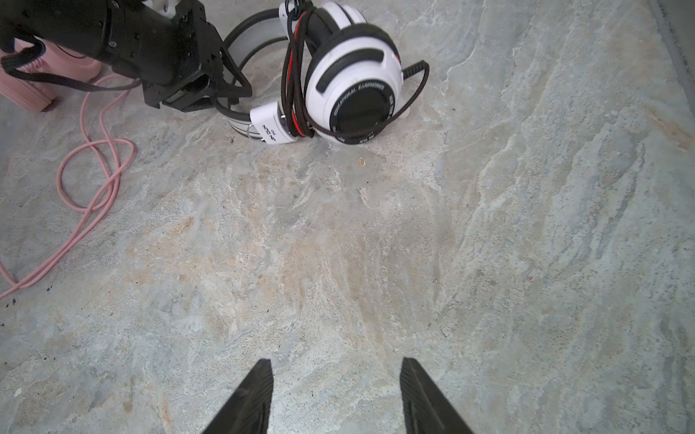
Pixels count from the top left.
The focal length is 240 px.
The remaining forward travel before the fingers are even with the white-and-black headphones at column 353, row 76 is seven inches.
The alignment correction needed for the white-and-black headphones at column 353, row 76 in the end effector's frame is one inch to the right and four inches up.
